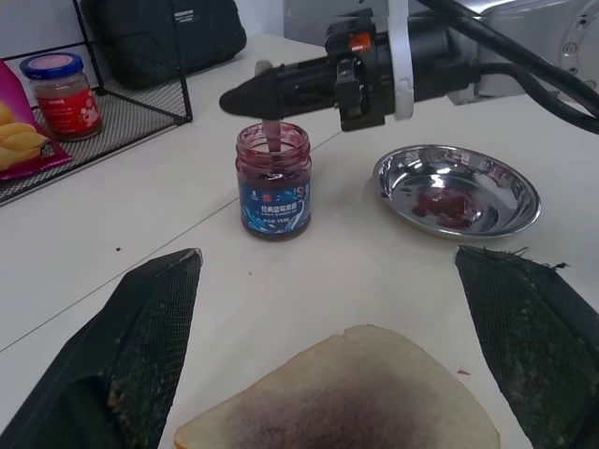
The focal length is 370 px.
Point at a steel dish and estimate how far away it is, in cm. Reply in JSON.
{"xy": [458, 190], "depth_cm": 34.5}
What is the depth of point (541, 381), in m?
0.068
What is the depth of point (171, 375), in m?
0.079
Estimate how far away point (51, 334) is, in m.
0.229
